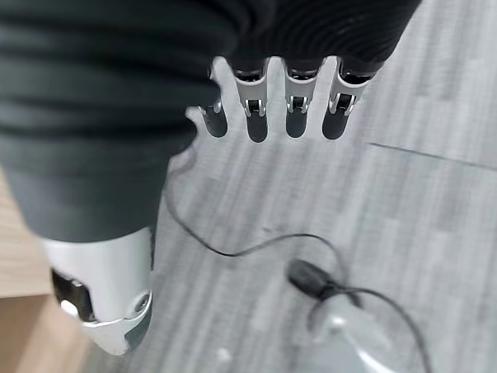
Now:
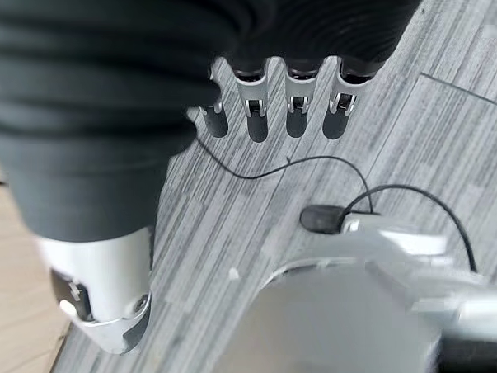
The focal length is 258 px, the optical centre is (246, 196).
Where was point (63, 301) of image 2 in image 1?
on the gripper
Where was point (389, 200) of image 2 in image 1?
[365, 259]
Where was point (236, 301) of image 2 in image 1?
out of view
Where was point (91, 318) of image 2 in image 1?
on the gripper
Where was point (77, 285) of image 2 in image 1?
on the gripper
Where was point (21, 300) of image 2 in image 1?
out of view
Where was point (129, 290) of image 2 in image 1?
on the gripper
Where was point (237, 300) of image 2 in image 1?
out of view
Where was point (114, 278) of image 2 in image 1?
on the gripper
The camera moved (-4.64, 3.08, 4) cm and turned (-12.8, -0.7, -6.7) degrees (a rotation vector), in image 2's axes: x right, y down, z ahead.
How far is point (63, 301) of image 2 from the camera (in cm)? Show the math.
Match in image 1: it moves with the camera, so can't triangulate
Depth by eye ≈ 8.0 cm
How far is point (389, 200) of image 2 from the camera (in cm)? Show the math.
Match in image 1: (365, 259)
Lens distortion: small
Without the rotation = (365, 259) rotated by (12.8, 0.7, 6.7) degrees = (360, 214)
Disparity in x = 360 − 389 = -29 px
Pixels from centre = 360 − 246 = 114 px
Depth = (focal length × move right − pixels from centre × move ahead) ÷ disparity = (258 × (-4.64) − 114 × 4) ÷ (-29) = (-1197.12 − 456) ÷ (-29) = -1653.12 ÷ (-29) = 57.0 cm
